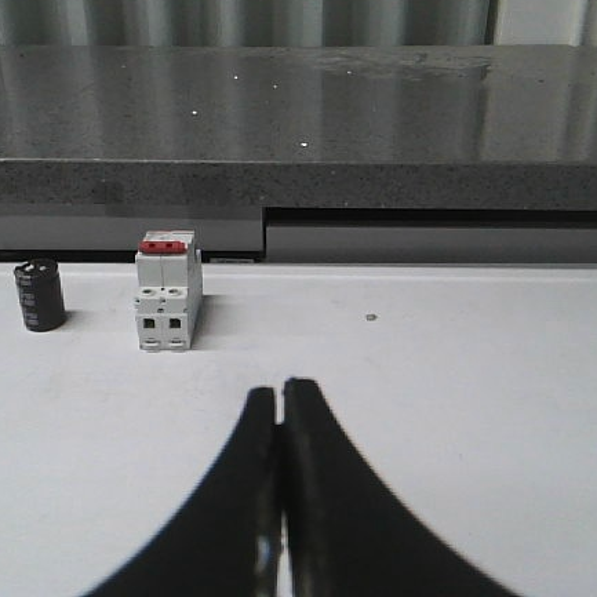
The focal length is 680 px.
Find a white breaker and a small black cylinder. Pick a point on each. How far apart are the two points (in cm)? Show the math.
White breaker: pixel (170, 299), depth ≈ 45.2 cm
Small black cylinder: pixel (40, 295), depth ≈ 48.2 cm
Gap in the image plane ≈ 9.6 cm
Depth gap = 48.2 - 45.2 = 3.0 cm
Total distance = √(gap in the image plane² + depth gap²) = √(9.6² + 3.0²) = 10.1 cm
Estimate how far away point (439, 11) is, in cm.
107.7
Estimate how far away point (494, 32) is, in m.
1.08
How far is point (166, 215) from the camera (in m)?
0.57
